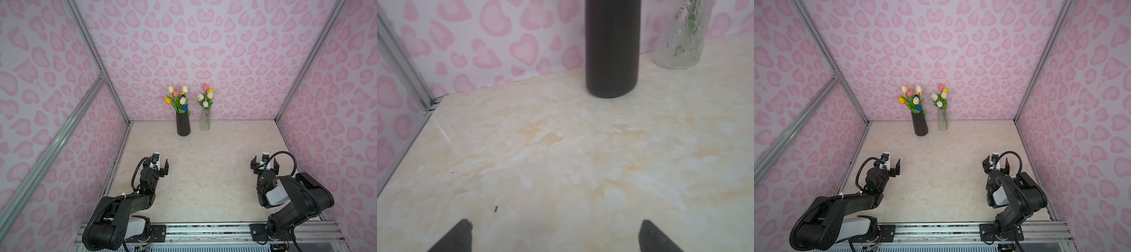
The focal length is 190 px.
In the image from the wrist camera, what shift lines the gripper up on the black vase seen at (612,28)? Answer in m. right 0.096 m, then up 0.080 m
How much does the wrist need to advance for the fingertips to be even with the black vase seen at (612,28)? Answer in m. roughly 0.255 m
